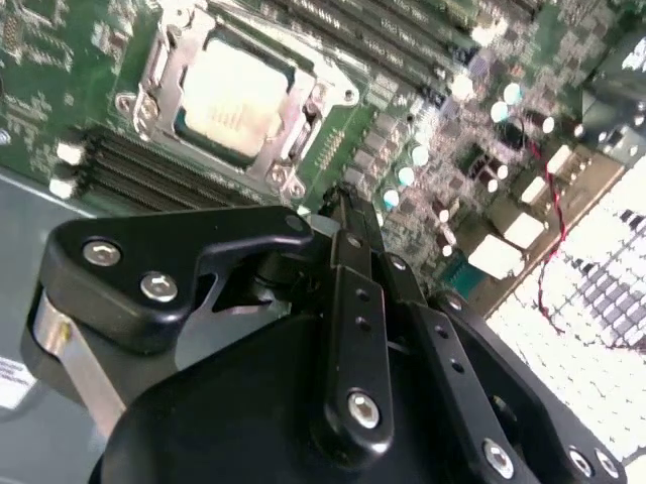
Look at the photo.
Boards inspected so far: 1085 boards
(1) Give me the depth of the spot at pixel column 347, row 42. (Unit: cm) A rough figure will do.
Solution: 18
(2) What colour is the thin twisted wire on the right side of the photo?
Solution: The thin twisted wire is red and black.
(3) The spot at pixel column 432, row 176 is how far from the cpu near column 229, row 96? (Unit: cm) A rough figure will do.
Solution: 11
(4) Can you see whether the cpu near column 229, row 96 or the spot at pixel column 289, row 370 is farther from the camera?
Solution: cpu near column 229, row 96
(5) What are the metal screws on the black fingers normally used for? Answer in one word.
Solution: Fastening
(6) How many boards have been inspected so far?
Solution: So far, 1085 boards have been inspected.
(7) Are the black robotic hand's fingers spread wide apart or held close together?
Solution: The black fingers are held close together.
